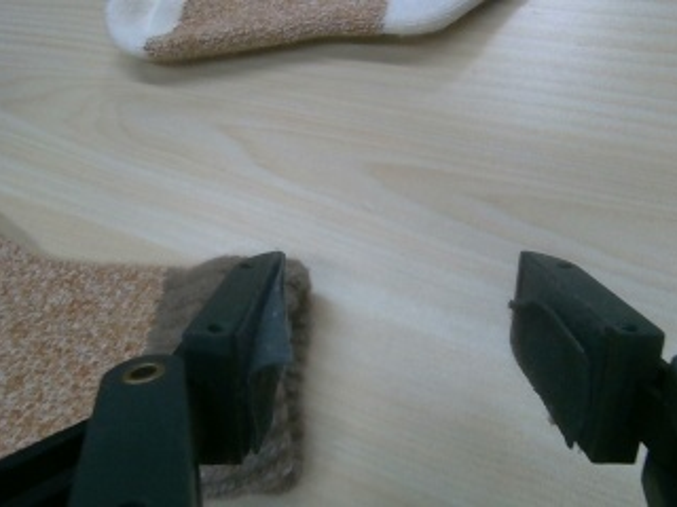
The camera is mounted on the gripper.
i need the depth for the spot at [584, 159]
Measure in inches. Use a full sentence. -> The camera is separated from the spot at [584, 159] by 7.1 inches.
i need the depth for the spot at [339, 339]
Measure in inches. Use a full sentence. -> The camera is separated from the spot at [339, 339] by 6.9 inches.
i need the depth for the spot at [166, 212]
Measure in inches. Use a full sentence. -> The camera is separated from the spot at [166, 212] by 8.7 inches.
